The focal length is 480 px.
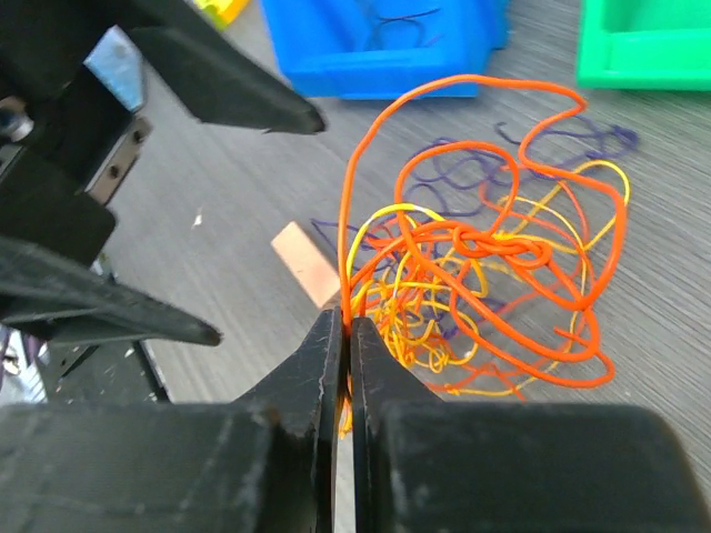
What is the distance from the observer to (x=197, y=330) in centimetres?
15.8

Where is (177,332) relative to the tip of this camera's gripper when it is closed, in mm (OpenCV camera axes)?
(-56, 4, 8)

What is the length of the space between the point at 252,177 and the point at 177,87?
21.9cm

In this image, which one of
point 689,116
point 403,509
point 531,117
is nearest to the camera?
point 403,509

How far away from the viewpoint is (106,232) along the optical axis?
0.674 feet

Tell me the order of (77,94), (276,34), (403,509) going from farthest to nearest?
(276,34)
(77,94)
(403,509)

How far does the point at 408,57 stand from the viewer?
312mm

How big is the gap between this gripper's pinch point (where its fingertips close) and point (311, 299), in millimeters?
198

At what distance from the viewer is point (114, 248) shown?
481 millimetres

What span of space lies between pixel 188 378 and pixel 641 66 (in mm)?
364

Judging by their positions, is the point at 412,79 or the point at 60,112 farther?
the point at 412,79

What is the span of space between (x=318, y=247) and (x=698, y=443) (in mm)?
253

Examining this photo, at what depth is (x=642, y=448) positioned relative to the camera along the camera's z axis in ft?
0.107

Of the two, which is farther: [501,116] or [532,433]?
[501,116]

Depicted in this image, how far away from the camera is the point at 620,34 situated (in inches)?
10.20

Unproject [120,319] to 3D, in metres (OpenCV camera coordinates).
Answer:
(-0.085, 0.019, 0.173)

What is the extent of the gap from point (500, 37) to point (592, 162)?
121mm

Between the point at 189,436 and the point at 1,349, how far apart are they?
1.925 feet

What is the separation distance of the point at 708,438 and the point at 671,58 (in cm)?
19.0

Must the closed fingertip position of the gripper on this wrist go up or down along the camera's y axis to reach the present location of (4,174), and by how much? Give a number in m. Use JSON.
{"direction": "up", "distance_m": 0.050}

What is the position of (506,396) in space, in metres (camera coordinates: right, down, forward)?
(0.082, 0.071, 0.262)

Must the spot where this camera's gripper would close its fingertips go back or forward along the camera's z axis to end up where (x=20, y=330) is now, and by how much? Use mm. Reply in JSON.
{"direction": "forward", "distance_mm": 26}

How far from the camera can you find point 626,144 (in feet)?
0.926

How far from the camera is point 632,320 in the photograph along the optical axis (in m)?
0.247

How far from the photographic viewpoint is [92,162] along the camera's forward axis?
0.208m

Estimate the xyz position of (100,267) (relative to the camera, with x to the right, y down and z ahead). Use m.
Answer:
(-0.254, 0.001, 0.475)

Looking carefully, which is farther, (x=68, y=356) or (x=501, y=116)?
(x=68, y=356)
